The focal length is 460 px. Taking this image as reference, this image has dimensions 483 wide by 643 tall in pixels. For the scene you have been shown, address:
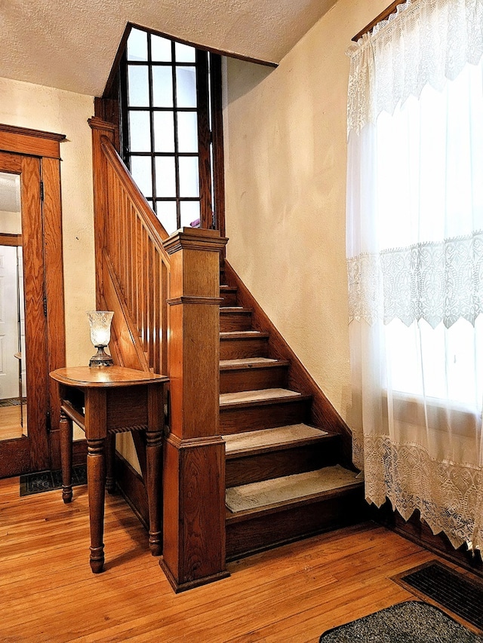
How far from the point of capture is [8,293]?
9.94 feet

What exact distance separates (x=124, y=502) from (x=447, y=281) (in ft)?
6.76

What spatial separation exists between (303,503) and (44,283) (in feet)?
7.29

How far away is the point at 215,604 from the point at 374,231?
1.65 metres

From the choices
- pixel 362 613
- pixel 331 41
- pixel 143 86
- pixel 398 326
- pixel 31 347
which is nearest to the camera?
pixel 362 613

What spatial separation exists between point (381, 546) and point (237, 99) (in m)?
3.30

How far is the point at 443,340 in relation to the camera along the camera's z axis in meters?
1.80

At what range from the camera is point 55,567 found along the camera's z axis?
1934mm

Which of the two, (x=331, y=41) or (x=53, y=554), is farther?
(x=331, y=41)

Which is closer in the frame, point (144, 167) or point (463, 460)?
point (463, 460)

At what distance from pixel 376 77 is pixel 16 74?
2.31 metres

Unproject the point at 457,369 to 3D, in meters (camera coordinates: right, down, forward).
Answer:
(0.82, 0.18, 1.74)

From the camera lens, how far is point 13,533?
2.22 metres

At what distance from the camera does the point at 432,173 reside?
1.83m

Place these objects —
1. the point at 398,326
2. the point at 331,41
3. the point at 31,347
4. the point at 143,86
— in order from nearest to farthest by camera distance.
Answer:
the point at 398,326 < the point at 331,41 < the point at 31,347 < the point at 143,86

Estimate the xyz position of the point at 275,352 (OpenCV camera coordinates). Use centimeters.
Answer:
(24, 21, 317)

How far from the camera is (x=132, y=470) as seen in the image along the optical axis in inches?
98.9

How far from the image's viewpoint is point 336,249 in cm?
256

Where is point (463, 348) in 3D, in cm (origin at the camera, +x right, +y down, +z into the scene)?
(84, 10, 172)

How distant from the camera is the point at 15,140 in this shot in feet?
9.93

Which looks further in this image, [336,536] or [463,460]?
[336,536]

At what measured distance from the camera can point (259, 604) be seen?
5.48 ft

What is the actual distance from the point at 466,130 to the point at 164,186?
273 cm
